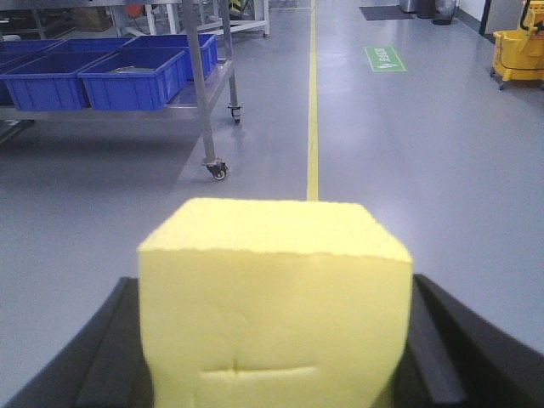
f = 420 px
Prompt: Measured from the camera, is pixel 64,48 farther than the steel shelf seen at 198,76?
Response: yes

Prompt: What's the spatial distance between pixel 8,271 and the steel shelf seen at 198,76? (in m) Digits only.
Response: 1.062

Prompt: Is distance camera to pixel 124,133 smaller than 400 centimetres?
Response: yes

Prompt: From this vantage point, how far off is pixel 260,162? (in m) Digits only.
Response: 2.220

